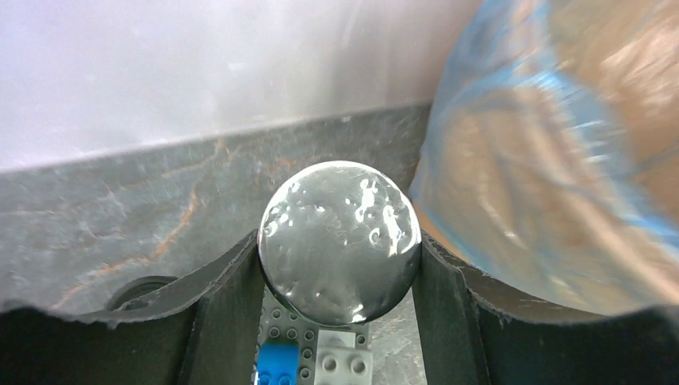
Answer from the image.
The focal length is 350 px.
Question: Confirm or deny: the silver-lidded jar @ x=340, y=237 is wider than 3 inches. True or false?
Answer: false

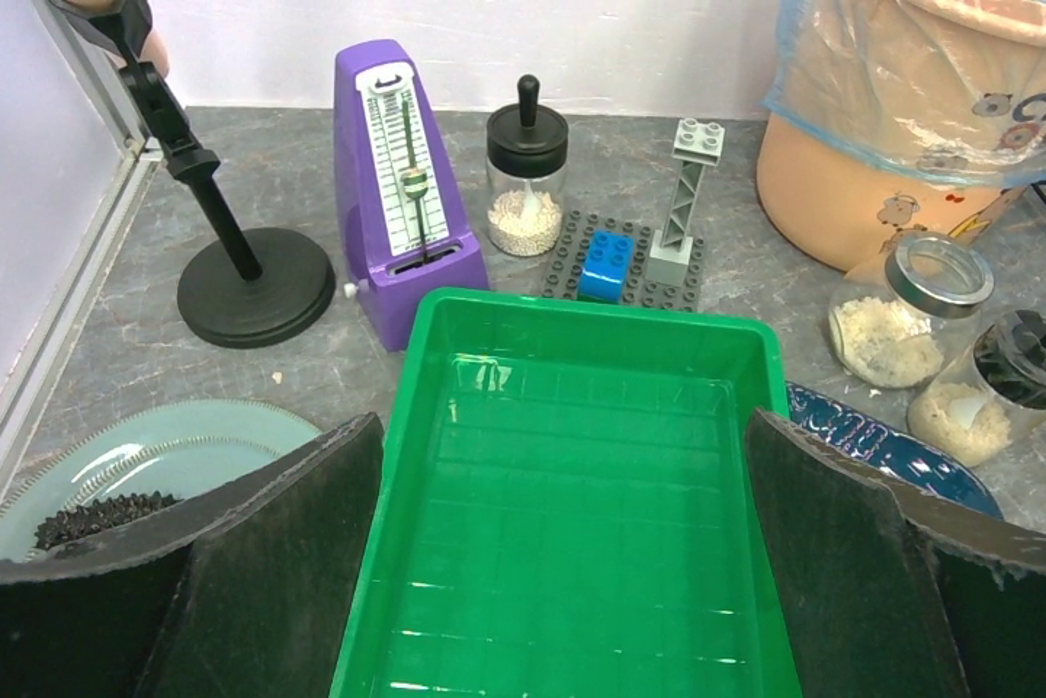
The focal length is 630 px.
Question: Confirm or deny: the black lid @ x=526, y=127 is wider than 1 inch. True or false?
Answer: true

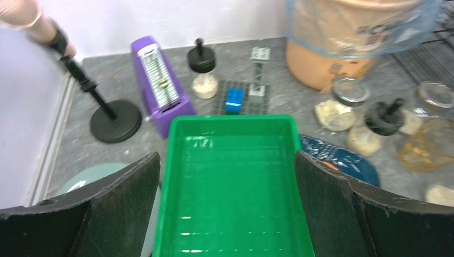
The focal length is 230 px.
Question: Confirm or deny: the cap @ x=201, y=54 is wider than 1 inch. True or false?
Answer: true

